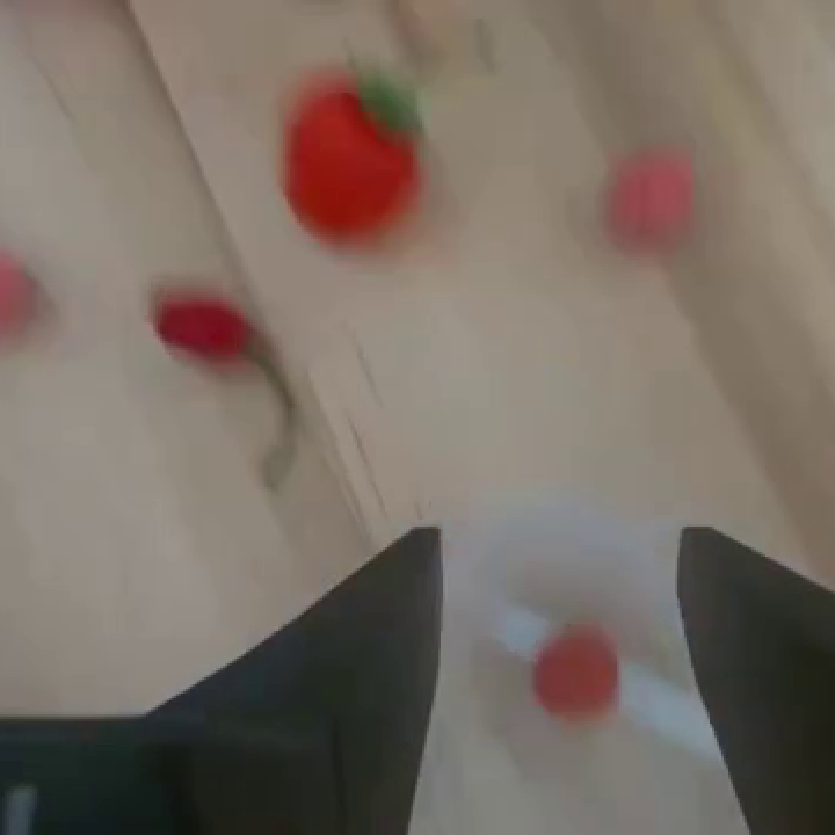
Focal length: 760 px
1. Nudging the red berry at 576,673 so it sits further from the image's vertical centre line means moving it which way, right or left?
Right.
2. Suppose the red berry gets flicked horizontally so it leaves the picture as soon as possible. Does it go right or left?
Right.
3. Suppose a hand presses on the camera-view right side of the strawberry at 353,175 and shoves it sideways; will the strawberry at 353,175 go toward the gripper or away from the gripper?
Away from the gripper.
